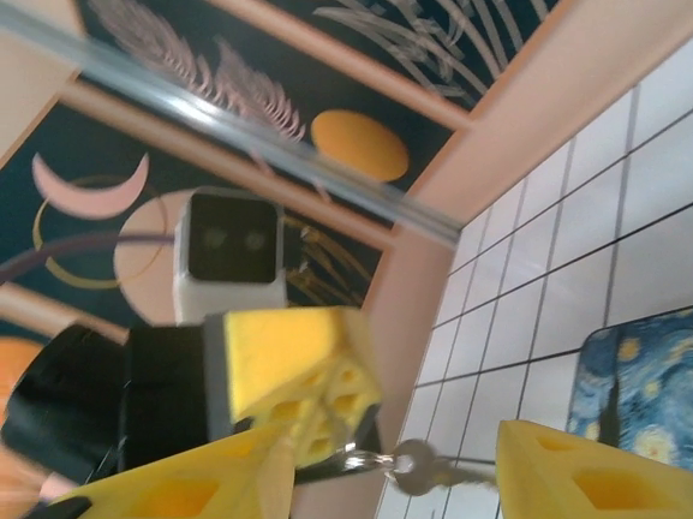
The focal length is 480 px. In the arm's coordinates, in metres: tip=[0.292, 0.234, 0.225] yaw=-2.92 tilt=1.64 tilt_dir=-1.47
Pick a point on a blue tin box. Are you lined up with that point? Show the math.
Blue tin box: at (685, 393)
Where the gripper would land if it went straight down: right of the image
Gap right in the image ≈ 0.011 m, after correcting for the viewing angle (in raw pixels, the point is left of the landing spot)
Gap up in the image ≈ 0.097 m
Image right, in the arm's axes = (cos(yaw), sin(yaw)) = (cos(-2.92), sin(-2.92)) = (-0.976, -0.220)
Image up, in the arm's axes = (-sin(yaw), cos(yaw)) = (0.220, -0.976)
Move = gap right × image right + gap up × image up = 0.011 × (-0.976, -0.220) + 0.097 × (0.220, -0.976) = (0.011, -0.097) m
Target = tip + move = (0.292, 0.234) + (0.011, -0.097) = (0.303, 0.137) m
Length of the move = √(0.011² + (-0.097)²) = 0.098 m
Lined up (within 0.02 m)? 0.098 ≥ 0.02, so no
